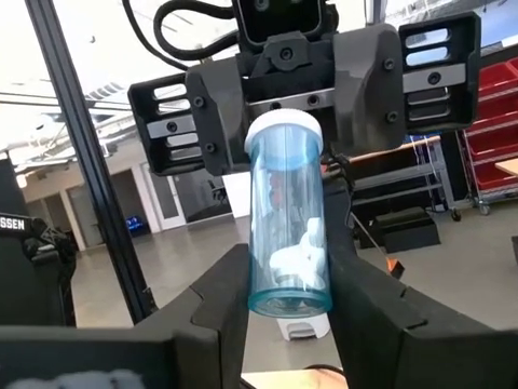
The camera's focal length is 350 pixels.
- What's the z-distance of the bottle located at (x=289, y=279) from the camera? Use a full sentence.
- Seen from the camera, the bottle located at (x=289, y=279) lies at a depth of 3.5 in.
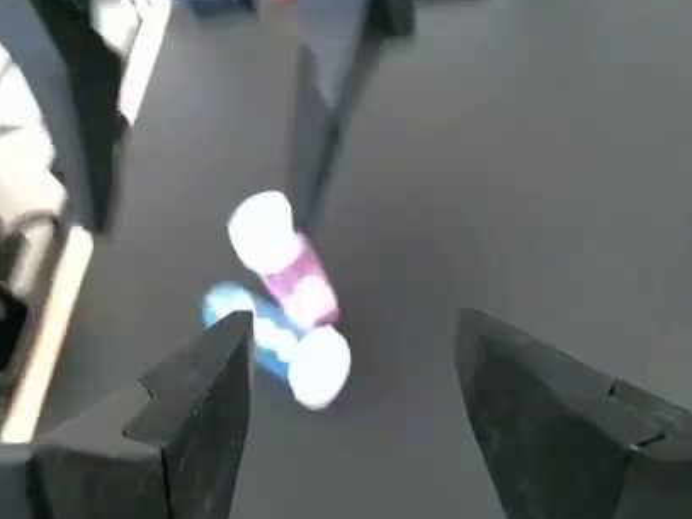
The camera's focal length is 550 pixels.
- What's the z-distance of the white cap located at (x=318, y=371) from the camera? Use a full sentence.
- Seen from the camera, the white cap located at (x=318, y=371) lies at a depth of 8.2 in.
